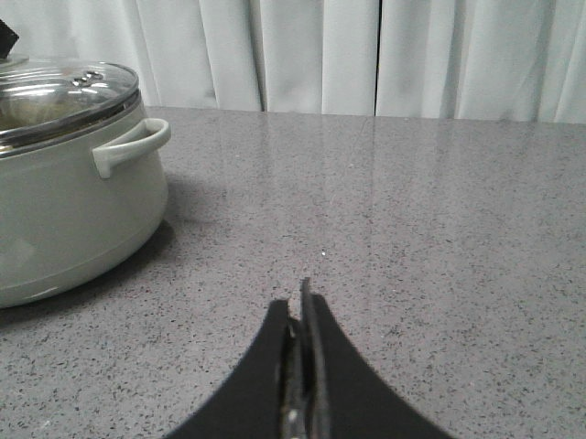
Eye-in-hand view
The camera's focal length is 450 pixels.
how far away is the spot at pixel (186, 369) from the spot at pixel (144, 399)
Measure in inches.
My estimate is 1.2 inches.
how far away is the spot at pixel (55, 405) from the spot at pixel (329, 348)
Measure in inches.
My estimate is 10.7 inches.
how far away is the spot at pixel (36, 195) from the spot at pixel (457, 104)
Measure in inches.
My estimate is 24.2 inches.
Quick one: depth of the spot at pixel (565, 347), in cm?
Its depth is about 30.9 centimetres.
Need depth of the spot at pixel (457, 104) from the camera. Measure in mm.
Around 718 millimetres.
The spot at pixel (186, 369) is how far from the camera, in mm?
Maybe 307 millimetres.
